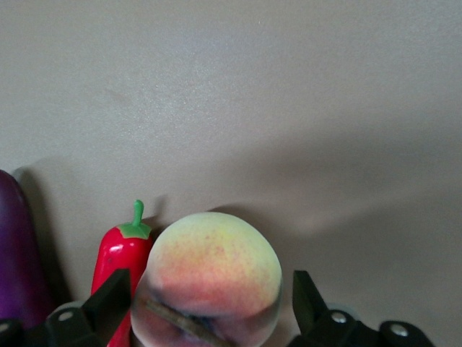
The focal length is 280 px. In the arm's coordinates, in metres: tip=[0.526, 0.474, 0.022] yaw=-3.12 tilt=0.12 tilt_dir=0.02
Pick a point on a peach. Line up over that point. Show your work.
Peach: at (214, 271)
Going straight down, the gripper lands at: (214, 276)
Gap right in the image ≈ 0.006 m
Gap up in the image ≈ 0.022 m
Image right, in the arm's axes = (cos(yaw), sin(yaw)) = (cos(-3.12), sin(-3.12)) = (-1.000, -0.022)
Image up, in the arm's axes = (-sin(yaw), cos(yaw)) = (0.022, -1.000)
Move = gap right * image right + gap up * image up = 0.006 * (-1.000, -0.022) + 0.022 * (0.022, -1.000) = (-0.006, -0.022) m
Goal = tip + move = (0.526, 0.474) + (-0.006, -0.022) = (0.520, 0.452) m
Distance to move = sqrt((-0.006)^2 + (-0.022)^2) = 0.023 m
Already lined up (within 0.02 m)? 0.023 >= 0.02, so no
